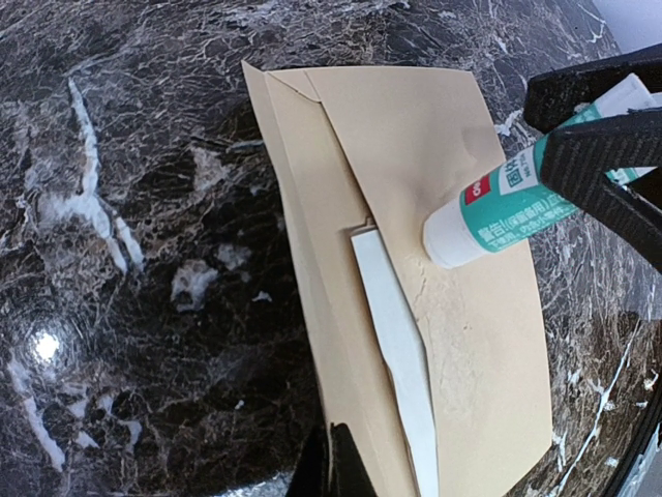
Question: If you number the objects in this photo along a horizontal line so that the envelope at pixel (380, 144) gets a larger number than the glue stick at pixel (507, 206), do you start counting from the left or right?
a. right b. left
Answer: a.

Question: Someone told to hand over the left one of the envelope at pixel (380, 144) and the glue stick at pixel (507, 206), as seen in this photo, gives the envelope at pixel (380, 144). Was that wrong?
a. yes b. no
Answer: b.

